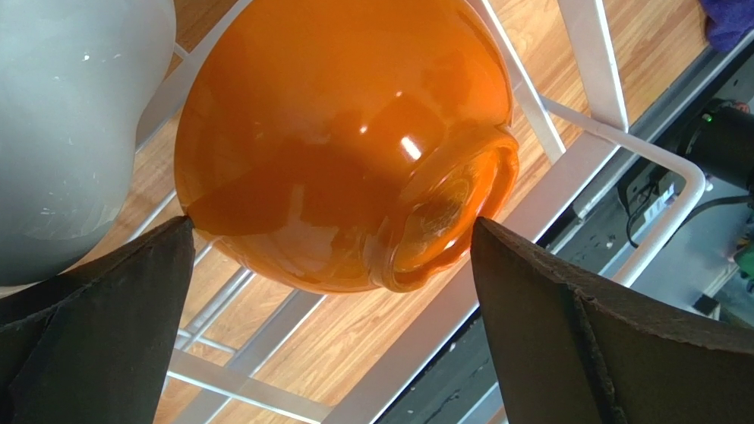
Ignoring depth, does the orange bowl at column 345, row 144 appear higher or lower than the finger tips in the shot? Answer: higher
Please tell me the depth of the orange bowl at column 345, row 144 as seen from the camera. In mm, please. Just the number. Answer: 119
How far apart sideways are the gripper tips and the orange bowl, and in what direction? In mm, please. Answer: right 4
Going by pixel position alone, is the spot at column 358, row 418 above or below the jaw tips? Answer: below
